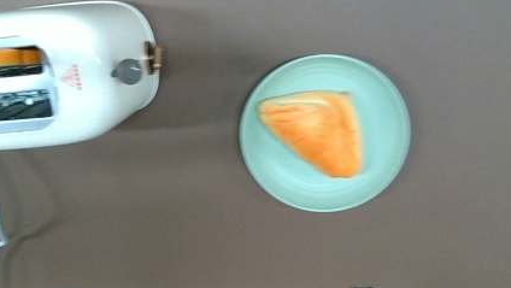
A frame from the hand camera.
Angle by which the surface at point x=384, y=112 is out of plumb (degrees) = 82
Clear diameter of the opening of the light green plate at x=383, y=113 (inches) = 7.4
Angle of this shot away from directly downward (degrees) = 19
